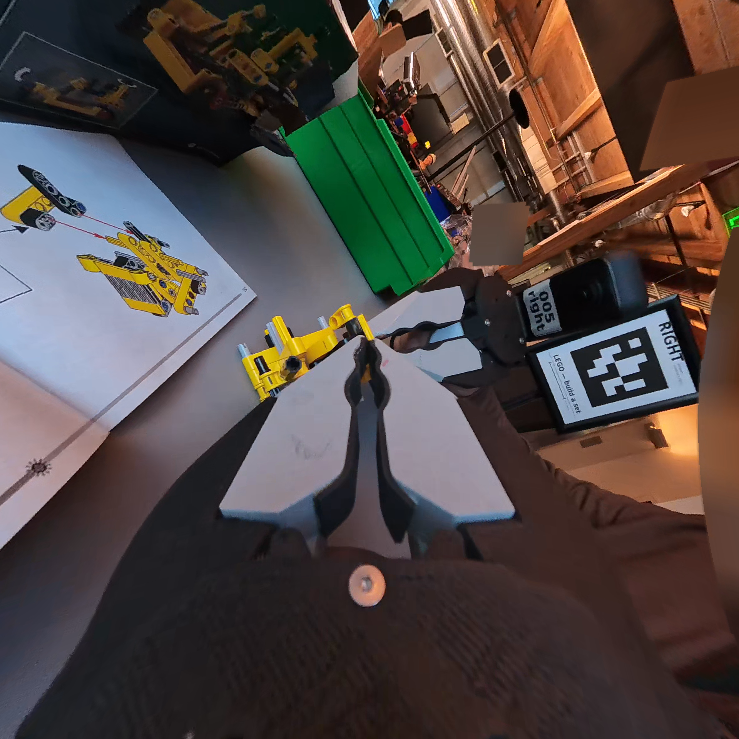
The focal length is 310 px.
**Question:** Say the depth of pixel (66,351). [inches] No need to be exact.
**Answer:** Approx. 4 in

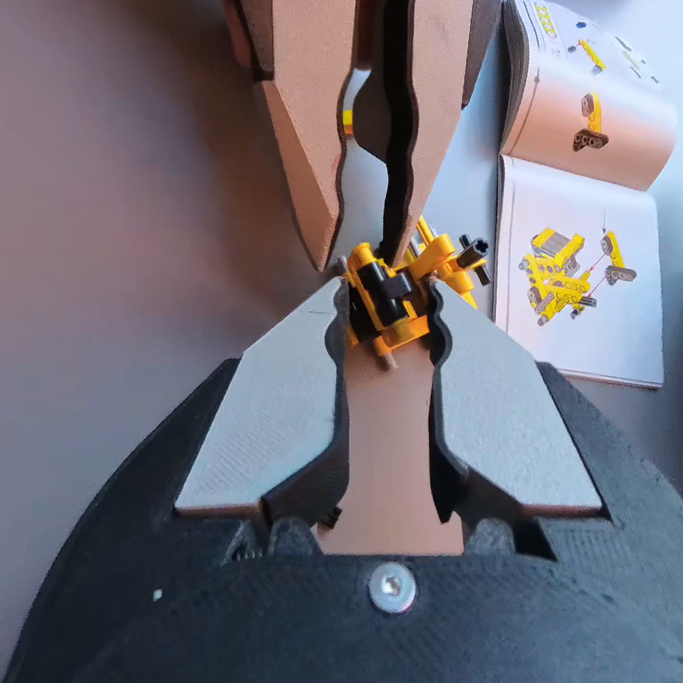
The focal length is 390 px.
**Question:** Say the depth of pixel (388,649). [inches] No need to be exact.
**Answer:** Approx. 2 in

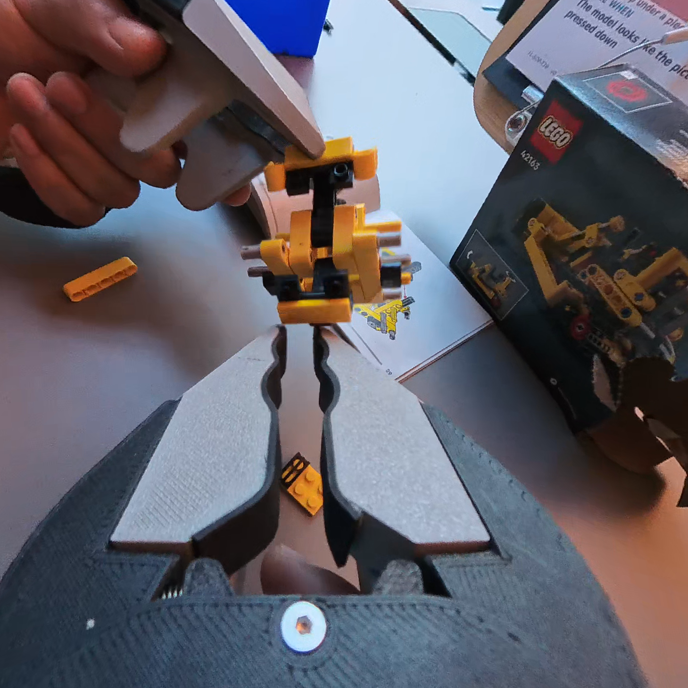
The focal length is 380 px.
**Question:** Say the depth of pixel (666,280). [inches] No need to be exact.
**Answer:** Approx. 7 in

